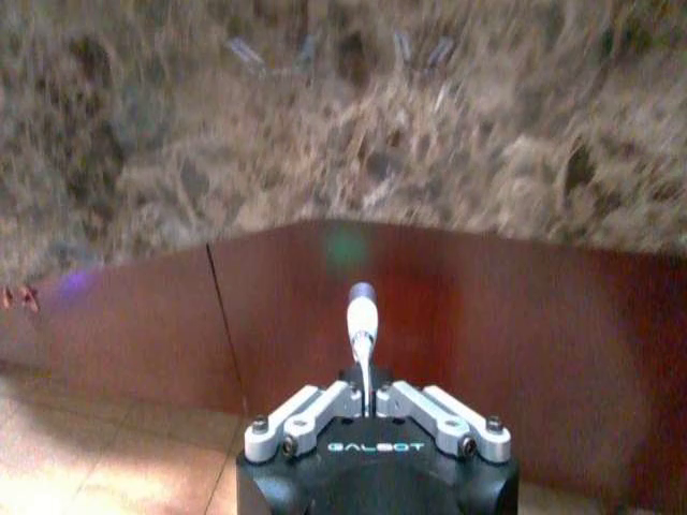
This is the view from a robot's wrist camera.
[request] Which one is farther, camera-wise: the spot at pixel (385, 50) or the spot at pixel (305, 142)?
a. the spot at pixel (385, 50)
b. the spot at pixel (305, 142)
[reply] b
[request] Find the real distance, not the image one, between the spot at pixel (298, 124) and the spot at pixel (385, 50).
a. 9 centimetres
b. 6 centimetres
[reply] a
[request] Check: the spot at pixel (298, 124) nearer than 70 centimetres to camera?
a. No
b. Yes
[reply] b
